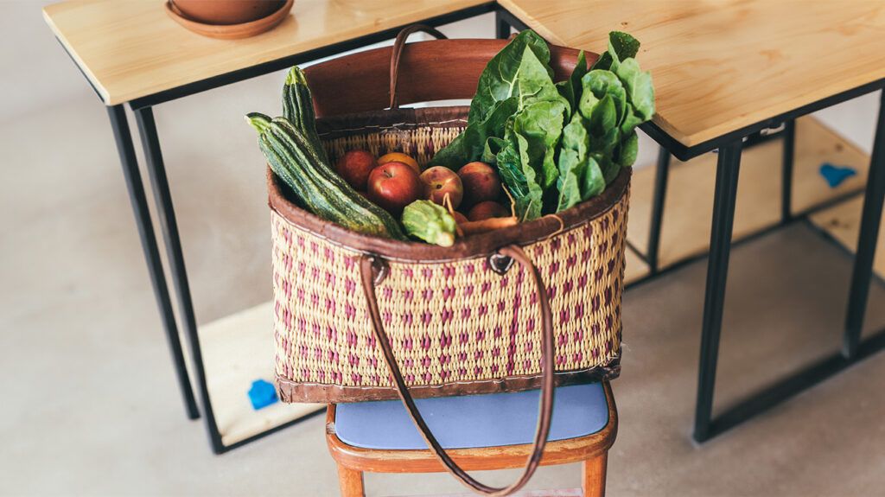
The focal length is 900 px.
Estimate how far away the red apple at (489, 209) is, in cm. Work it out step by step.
Opposite edges: (467, 214), (507, 208)
Actual size ≈ 5.6 cm
Size in the image = √((507 - 467)² + (214 - 208)²) = 40 px
Depth = focal length × actual size / size in the image = 900 × 5.6 / 40 = 126.0 cm
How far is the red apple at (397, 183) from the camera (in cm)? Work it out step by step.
Opposite edges: (367, 186), (420, 186)
Actual size ≈ 7.2 cm
Size in the image = 420 - 367 = 53 px
Depth = focal length × actual size / size in the image = 900 × 7.2 / 53 = 122.3 cm
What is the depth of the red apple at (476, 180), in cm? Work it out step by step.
Opposite edges: (461, 181), (500, 181)
Actual size ≈ 5.5 cm
Size in the image = 500 - 461 = 39 px
Depth = focal length × actual size / size in the image = 900 × 5.5 / 39 = 126.9 cm
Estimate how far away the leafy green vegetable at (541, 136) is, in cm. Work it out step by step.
Opposite edges: (627, 33), (520, 220)
Actual size ≈ 28.5 cm
Size in the image = √((627 - 520)² + (220 - 33)²) = 215 px
Depth = focal length × actual size / size in the image = 900 × 28.5 / 215 = 119.3 cm
